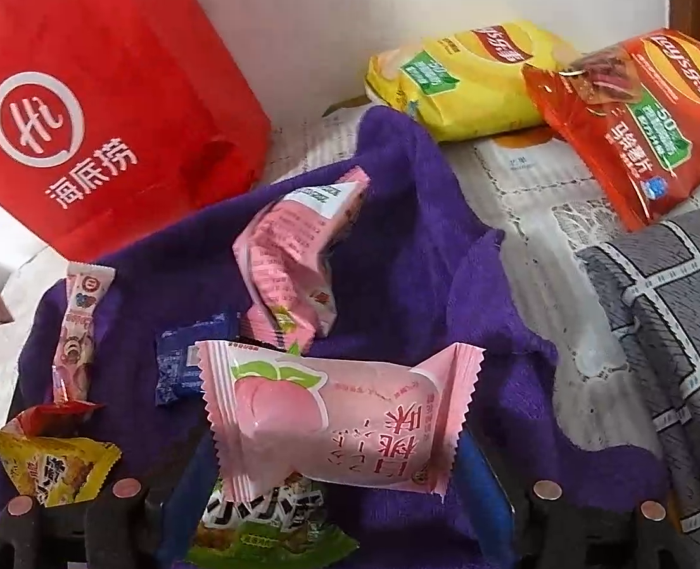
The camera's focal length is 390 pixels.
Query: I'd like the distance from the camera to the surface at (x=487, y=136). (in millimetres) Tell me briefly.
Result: Depth: 249 mm.
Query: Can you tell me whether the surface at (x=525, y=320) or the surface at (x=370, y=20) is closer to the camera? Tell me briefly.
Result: The surface at (x=525, y=320), it seems.
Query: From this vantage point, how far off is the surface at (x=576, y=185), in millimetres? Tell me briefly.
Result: The depth is 199 mm.
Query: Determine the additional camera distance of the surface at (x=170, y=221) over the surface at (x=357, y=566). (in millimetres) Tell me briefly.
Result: About 199 mm.
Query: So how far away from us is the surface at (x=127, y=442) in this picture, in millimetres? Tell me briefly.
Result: Estimated at 186 mm.
